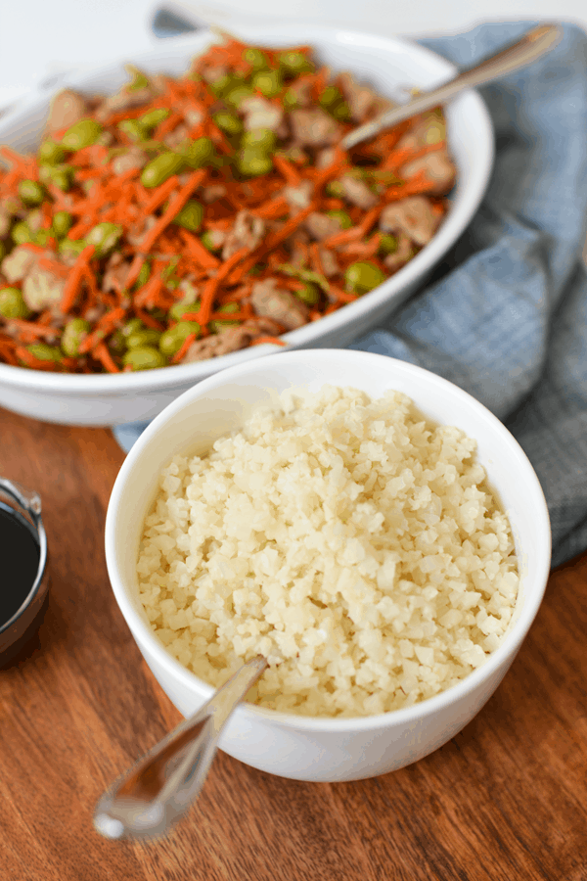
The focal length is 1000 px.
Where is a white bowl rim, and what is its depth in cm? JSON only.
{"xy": [336, 720], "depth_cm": 29.3}
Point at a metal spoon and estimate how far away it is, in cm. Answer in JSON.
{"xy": [464, 81], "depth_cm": 51.4}
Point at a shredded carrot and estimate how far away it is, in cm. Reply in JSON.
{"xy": [75, 279], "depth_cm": 44.8}
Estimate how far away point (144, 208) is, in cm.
45.8
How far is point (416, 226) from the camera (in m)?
0.476
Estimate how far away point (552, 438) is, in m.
0.445
